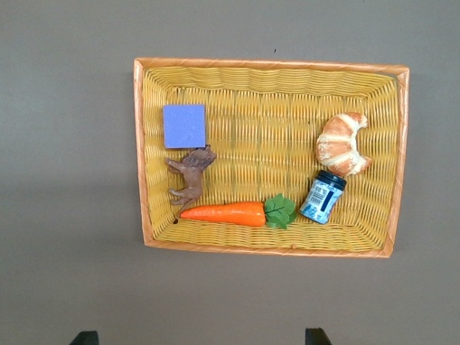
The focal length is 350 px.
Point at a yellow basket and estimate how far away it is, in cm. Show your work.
Position in the image: (267, 108)
Edges: (137, 153), (404, 162)
Size in pixels = sqrt((404 - 137)^2 + (162 - 153)^2) = 267 px
Physical size: about 39.6 cm
Distance from the camera = focal length * physical size / size in pixels = 350 * 39.6 / 267 = 51.9 cm
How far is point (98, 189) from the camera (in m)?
0.602
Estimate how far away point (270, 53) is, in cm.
55.1
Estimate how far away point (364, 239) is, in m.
0.570
